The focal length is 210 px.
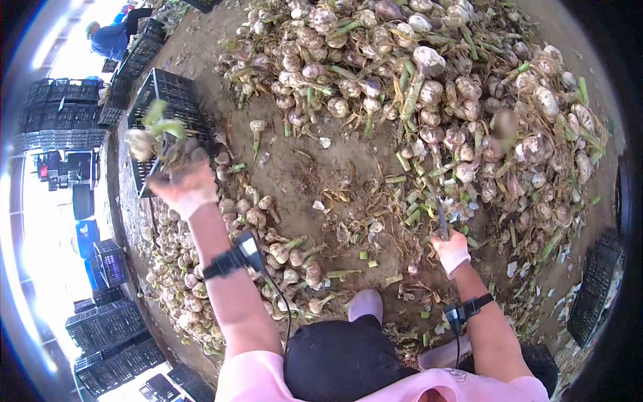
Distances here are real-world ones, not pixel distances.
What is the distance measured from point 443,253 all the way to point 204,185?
1.572ft

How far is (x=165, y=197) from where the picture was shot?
268mm

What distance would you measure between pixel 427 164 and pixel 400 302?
36.3 centimetres

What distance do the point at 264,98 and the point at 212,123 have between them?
24.8 cm

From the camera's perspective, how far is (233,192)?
644 mm

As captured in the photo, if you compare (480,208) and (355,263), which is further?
(355,263)

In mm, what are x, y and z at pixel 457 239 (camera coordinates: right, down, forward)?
(299, 82, 364)

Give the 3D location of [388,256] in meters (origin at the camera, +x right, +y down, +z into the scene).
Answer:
(0.174, 0.136, 0.481)

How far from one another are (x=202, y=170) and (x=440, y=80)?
0.478 m

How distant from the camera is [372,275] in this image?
1.634ft

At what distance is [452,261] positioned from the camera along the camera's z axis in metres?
0.350

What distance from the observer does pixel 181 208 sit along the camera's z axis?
0.923 ft

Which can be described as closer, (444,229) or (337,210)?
(444,229)

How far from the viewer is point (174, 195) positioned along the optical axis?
0.901ft

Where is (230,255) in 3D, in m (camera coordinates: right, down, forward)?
(-0.141, 0.085, 0.299)

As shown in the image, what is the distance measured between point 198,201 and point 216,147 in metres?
0.412

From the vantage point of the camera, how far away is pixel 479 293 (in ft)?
0.888

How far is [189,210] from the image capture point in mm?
288

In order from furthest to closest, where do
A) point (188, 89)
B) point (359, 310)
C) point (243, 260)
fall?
point (188, 89) > point (359, 310) > point (243, 260)

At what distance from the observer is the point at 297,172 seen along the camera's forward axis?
0.550 metres

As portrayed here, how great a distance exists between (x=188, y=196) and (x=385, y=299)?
0.513 meters

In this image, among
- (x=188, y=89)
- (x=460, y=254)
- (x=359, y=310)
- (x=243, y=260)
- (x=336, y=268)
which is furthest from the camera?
(x=188, y=89)

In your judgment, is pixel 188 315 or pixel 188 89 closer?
pixel 188 315
